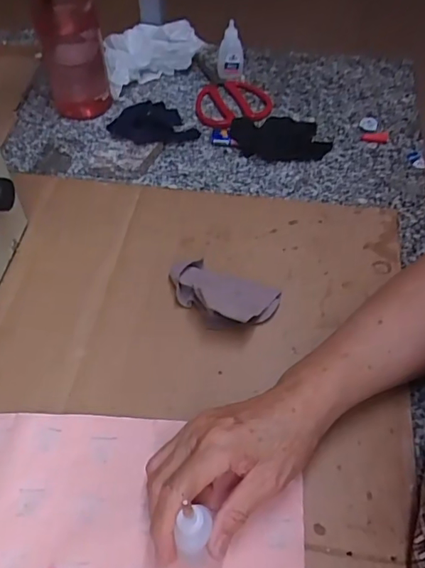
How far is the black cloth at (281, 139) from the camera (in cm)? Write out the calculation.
Edges: (236, 142), (331, 142)
Physical size ~ 11.3 cm
Size in the image = 331 - 236 = 95 px
Focal length ~ 520 px
Depth = focal length * physical size / size in the image = 520 * 11.3 / 95 = 61.9 cm
